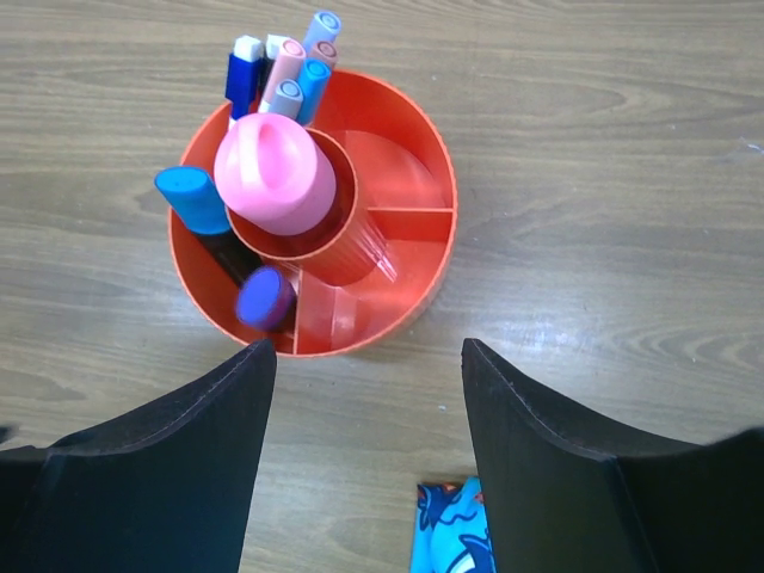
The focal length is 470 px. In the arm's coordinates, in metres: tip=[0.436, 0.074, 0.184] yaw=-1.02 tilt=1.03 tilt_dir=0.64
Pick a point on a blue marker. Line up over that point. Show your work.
Blue marker: pixel (325, 26)
Spot straight below the gripper: (411, 356)
Error right in the picture: about -0.024 m
Error up in the picture: about 0.144 m
Picture right, in the arm's axes = (cos(yaw), sin(yaw)) = (cos(-1.02), sin(-1.02)) = (0.523, -0.852)
Picture up, in the arm's axes = (-sin(yaw), cos(yaw)) = (0.852, 0.523)
Move = error right * picture right + error up * picture up = -0.024 * (0.523, -0.852) + 0.144 * (0.852, 0.523) = (0.110, 0.096) m
New position = tip + move = (0.436, 0.074) + (0.110, 0.096) = (0.546, 0.170) m
Distance to move = sqrt(0.110^2 + 0.096^2) = 0.146 m
Already lined up (within 0.02 m)? 0.146 >= 0.02, so no
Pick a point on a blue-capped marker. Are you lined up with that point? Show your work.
Blue-capped marker: pixel (266, 295)
Spot straight below the gripper: (411, 356)
Error right in the picture: about -0.062 m
Error up in the picture: about 0.030 m
Picture right, in the arm's axes = (cos(yaw), sin(yaw)) = (cos(-1.02), sin(-1.02)) = (0.523, -0.852)
Picture up, in the arm's axes = (-sin(yaw), cos(yaw)) = (0.852, 0.523)
Move = error right * picture right + error up * picture up = -0.062 * (0.523, -0.852) + 0.030 * (0.852, 0.523) = (-0.007, 0.069) m
New position = tip + move = (0.436, 0.074) + (-0.007, 0.069) = (0.429, 0.143) m
Distance to move = sqrt((-0.007)^2 + 0.069^2) = 0.069 m
Lined up (within 0.02 m)? 0.069 >= 0.02, so no
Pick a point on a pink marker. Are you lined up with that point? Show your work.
Pink marker: pixel (275, 178)
Spot straight below the gripper: (411, 356)
Error right in the picture: about -0.035 m
Error up in the picture: about 0.063 m
Picture right, in the arm's axes = (cos(yaw), sin(yaw)) = (cos(-1.02), sin(-1.02)) = (0.523, -0.852)
Picture up, in the arm's axes = (-sin(yaw), cos(yaw)) = (0.852, 0.523)
Move = error right * picture right + error up * picture up = -0.035 * (0.523, -0.852) + 0.063 * (0.852, 0.523) = (0.035, 0.063) m
New position = tip + move = (0.436, 0.074) + (0.035, 0.063) = (0.471, 0.137) m
Distance to move = sqrt(0.035^2 + 0.063^2) = 0.072 m
Lined up (within 0.02 m)? 0.072 >= 0.02, so no
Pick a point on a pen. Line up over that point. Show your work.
Pen: pixel (245, 59)
Spot straight below the gripper: (411, 356)
Error right in the picture: about -0.066 m
Error up in the picture: about 0.139 m
Picture right, in the arm's axes = (cos(yaw), sin(yaw)) = (cos(-1.02), sin(-1.02)) = (0.523, -0.852)
Picture up, in the arm's axes = (-sin(yaw), cos(yaw)) = (0.852, 0.523)
Move = error right * picture right + error up * picture up = -0.066 * (0.523, -0.852) + 0.139 * (0.852, 0.523) = (0.084, 0.129) m
New position = tip + move = (0.436, 0.074) + (0.084, 0.129) = (0.520, 0.203) m
Distance to move = sqrt(0.084^2 + 0.129^2) = 0.154 m
Already lined up (within 0.02 m)? 0.154 >= 0.02, so no
